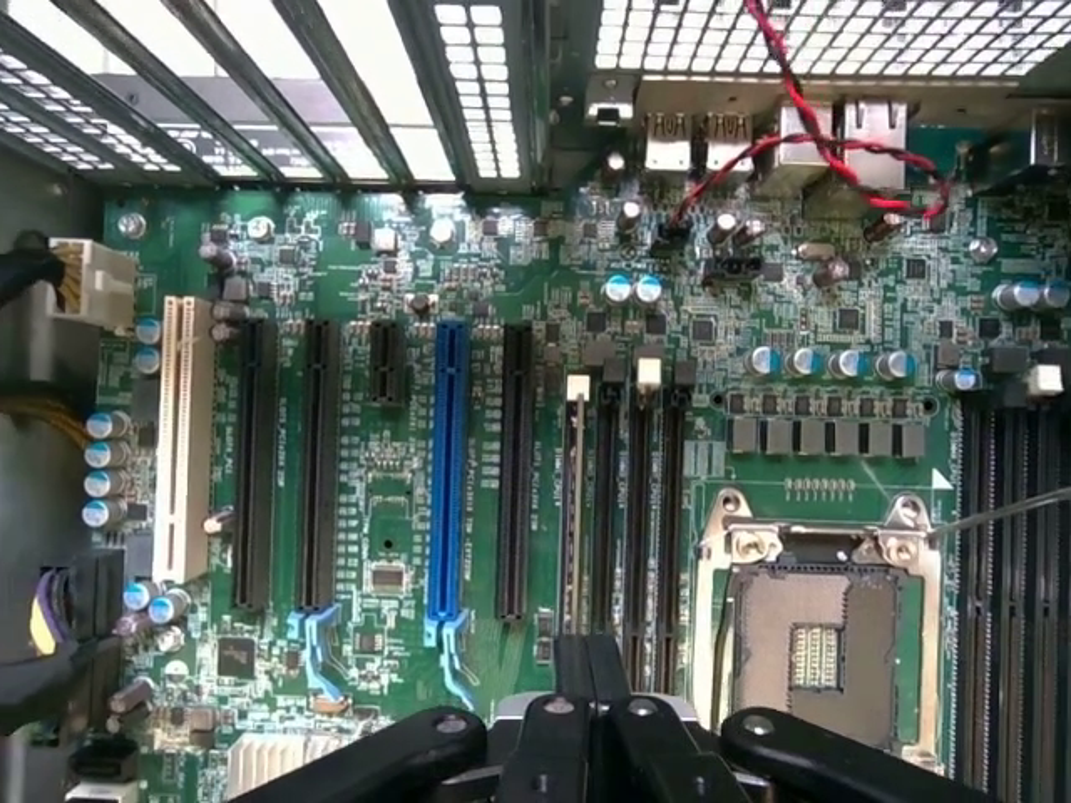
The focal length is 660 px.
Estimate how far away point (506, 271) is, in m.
0.21
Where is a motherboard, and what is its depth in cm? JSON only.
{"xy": [422, 435], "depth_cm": 20.9}
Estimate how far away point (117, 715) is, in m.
0.20
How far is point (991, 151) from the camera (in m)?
0.20
